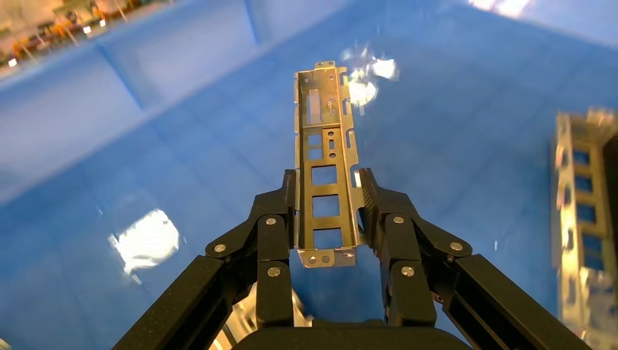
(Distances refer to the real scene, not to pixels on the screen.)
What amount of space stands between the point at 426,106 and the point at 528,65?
0.101m

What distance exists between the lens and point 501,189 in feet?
0.651

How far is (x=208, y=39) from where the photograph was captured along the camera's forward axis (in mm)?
281

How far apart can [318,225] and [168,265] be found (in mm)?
106

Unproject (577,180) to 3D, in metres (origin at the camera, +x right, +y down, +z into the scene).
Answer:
(0.165, 0.001, 0.194)

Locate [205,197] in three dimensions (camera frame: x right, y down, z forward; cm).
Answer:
(-7.3, 1.3, 22.2)

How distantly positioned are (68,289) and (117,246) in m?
0.036

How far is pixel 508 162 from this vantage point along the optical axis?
210mm

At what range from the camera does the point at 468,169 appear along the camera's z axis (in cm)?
21.0

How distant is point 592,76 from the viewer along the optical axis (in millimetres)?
248

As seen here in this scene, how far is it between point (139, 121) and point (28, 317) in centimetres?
16.2

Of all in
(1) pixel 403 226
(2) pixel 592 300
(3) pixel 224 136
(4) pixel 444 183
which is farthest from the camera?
(3) pixel 224 136

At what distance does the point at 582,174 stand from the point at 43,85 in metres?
0.363

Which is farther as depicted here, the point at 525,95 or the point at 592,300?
the point at 525,95

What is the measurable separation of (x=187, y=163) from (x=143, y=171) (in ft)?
0.116

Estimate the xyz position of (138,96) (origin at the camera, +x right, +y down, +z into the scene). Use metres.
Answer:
(-0.145, -0.070, 0.267)

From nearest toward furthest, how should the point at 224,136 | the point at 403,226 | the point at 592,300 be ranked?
the point at 403,226 < the point at 592,300 < the point at 224,136

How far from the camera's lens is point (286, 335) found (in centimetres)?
6.8

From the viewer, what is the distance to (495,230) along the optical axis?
0.601 feet

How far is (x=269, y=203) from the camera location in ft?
0.440

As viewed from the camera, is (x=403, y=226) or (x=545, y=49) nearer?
(x=403, y=226)

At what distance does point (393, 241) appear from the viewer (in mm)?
106

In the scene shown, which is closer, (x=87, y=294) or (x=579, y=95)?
(x=87, y=294)
